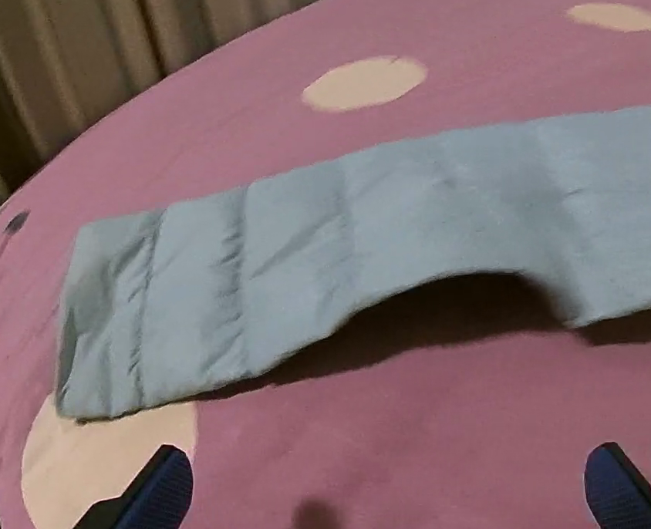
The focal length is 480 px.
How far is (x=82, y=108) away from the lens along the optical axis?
1.744 feet

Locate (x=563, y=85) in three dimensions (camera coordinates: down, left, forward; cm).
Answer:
(-14.1, -17.3, 30.6)

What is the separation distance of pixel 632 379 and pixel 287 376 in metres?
0.128

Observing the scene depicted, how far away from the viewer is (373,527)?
0.126 meters

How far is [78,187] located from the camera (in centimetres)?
40.2

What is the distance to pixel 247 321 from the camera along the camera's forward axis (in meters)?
0.189

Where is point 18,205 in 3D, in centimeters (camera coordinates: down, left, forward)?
(-7.4, 34.1, 43.8)

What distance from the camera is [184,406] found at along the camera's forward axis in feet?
0.585

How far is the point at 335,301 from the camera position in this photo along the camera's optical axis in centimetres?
16.8

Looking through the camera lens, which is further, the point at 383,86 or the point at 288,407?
the point at 383,86

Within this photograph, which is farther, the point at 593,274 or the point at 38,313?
the point at 38,313

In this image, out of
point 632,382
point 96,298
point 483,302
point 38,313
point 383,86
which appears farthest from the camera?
point 383,86

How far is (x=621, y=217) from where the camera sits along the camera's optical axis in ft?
0.529

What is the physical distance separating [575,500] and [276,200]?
0.191 m

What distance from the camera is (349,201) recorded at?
0.218 metres

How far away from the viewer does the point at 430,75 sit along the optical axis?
14.23 inches

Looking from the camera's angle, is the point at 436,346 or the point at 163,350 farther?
the point at 163,350

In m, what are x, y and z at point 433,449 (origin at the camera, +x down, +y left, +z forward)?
(0.059, -0.034, 0.140)

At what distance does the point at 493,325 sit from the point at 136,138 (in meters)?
0.405

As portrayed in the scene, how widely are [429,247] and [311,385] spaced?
0.216 ft

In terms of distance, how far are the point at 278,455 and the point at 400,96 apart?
28.1 cm

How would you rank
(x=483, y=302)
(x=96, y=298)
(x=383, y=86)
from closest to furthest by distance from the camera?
(x=483, y=302) < (x=96, y=298) < (x=383, y=86)

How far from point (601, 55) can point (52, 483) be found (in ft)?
1.592
